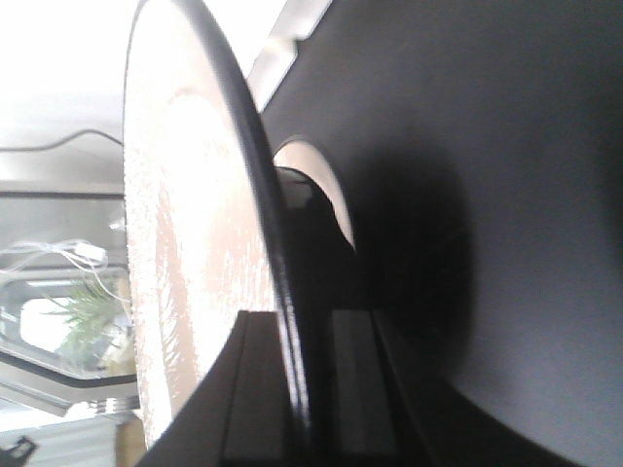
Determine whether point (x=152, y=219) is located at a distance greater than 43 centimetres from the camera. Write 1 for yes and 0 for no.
0
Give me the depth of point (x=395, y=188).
35.0 centimetres.
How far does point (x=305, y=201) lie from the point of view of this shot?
17.1 centimetres.
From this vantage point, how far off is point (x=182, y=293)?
24.1 centimetres.
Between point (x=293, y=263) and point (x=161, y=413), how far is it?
19.5 centimetres.
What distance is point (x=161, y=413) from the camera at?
25.3 centimetres.
